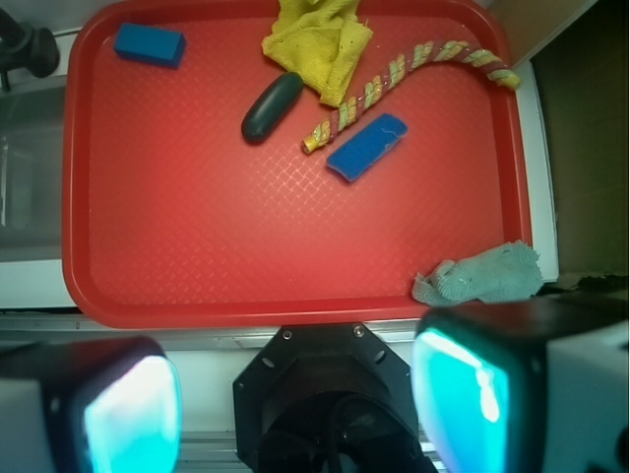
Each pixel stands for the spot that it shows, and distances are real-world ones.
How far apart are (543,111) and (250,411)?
1.267 ft

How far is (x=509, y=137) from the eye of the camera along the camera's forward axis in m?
0.280

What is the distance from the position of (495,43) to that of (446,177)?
0.136m

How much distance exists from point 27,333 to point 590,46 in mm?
552

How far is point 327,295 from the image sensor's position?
11.02 inches

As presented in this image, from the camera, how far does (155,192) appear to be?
281mm

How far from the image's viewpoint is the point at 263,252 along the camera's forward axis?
28.1 centimetres

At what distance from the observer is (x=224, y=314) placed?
26.3 centimetres

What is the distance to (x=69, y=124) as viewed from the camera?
0.268m

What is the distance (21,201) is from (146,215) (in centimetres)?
12.4

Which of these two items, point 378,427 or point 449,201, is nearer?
point 378,427

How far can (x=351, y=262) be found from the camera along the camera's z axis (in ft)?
0.924

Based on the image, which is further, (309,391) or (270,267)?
(270,267)

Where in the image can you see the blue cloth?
(482,275)

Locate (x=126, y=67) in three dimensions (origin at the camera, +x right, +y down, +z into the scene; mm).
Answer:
(-159, -160, 286)

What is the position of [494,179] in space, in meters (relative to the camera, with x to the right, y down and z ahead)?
(0.178, -0.056, 0.289)

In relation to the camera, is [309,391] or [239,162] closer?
[309,391]

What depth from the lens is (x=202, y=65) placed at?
0.943 ft
